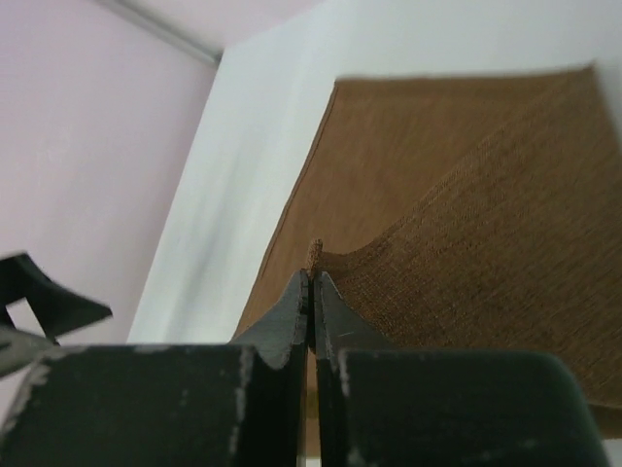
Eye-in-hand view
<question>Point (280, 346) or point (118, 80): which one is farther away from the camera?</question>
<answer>Point (118, 80)</answer>
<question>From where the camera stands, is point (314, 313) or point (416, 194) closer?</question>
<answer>Point (314, 313)</answer>
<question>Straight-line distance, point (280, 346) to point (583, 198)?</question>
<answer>15.2 cm</answer>
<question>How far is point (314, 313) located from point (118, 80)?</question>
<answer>75.1 cm</answer>
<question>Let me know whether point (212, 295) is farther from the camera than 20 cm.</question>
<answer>Yes</answer>
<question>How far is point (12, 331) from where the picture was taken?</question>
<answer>31.0 cm</answer>
